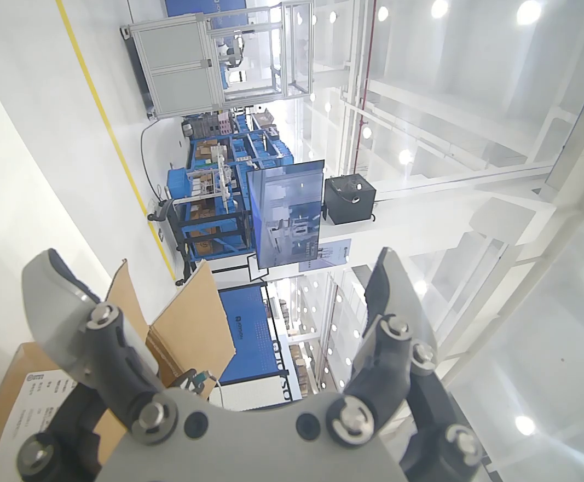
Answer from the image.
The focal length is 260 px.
nearest to cam (the surface at (46, 39)|the surface at (264, 119)) ... the surface at (46, 39)
foreground pick, the surface at (343, 153) vs the surface at (249, 390) ... the surface at (249, 390)
closer one (the surface at (226, 29), the surface at (396, 49)) ... the surface at (226, 29)
depth of the surface at (522, 184) ... 4.87 meters
